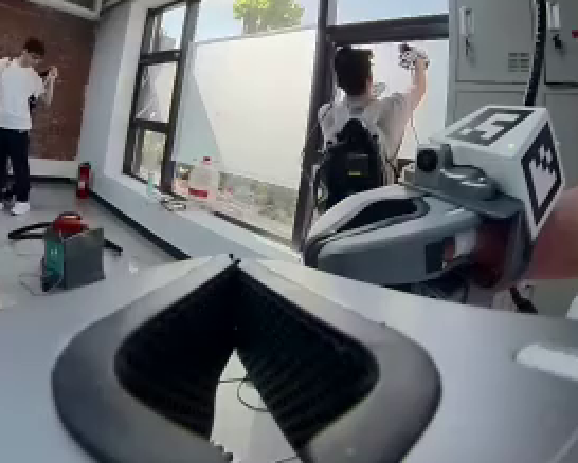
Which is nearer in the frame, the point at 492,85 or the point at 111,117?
the point at 492,85

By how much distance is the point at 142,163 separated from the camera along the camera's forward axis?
3.589 meters

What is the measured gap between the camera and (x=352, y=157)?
4.391 ft

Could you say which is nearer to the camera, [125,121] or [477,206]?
[477,206]

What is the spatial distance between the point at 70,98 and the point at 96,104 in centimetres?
55.3

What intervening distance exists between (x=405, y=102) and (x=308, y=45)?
3.833 ft

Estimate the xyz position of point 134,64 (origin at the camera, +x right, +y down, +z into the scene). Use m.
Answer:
(-1.912, -1.972, 3.247)

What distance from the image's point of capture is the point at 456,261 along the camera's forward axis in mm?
198

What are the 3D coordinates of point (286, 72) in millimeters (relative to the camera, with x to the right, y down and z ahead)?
(12, -1189, 2234)

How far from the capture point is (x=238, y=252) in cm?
232.0

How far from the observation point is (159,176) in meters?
3.256

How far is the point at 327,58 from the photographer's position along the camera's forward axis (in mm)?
1978

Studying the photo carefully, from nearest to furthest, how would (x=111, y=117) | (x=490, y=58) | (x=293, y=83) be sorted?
1. (x=490, y=58)
2. (x=293, y=83)
3. (x=111, y=117)

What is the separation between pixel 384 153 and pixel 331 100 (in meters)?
0.937

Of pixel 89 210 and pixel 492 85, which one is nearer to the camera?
pixel 492 85

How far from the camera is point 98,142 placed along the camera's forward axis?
356.4 cm

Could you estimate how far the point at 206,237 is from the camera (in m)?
2.498

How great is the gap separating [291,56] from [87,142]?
3262mm

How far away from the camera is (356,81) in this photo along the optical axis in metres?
1.264

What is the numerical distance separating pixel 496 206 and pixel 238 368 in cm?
170.8

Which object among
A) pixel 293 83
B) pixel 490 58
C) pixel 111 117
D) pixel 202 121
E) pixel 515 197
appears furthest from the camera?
pixel 111 117

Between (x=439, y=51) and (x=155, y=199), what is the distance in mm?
2658

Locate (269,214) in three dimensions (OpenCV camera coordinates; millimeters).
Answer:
(-146, -127, 2550)
